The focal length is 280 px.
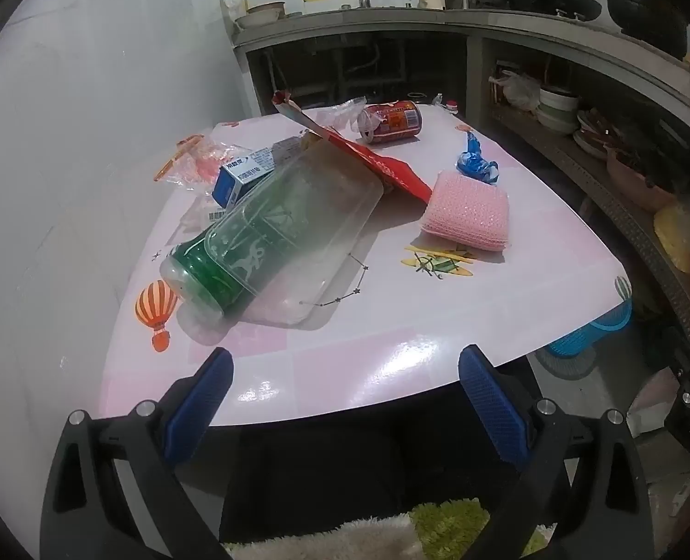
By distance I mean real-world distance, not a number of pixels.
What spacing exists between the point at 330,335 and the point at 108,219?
0.346 m

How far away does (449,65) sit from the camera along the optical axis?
3.836 ft

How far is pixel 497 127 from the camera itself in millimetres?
989

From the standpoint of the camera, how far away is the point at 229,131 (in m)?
0.580

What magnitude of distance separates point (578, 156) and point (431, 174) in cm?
67.3

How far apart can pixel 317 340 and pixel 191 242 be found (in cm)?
12.6

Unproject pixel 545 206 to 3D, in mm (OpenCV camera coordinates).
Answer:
(252, -91, 282)

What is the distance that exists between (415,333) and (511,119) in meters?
1.052

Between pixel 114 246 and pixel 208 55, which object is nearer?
pixel 114 246

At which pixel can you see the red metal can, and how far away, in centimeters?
[392, 119], 38.2 centimeters

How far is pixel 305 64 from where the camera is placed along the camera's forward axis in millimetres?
1273

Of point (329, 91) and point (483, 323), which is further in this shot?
point (329, 91)

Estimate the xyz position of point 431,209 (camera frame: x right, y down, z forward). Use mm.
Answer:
(80, -65, 249)

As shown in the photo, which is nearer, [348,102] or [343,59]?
[348,102]

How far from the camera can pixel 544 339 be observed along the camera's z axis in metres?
0.181

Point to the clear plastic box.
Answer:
(299, 218)

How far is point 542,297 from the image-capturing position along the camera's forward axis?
0.204 metres

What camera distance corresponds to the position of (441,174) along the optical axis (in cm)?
28.0

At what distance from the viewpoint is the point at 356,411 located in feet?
0.604
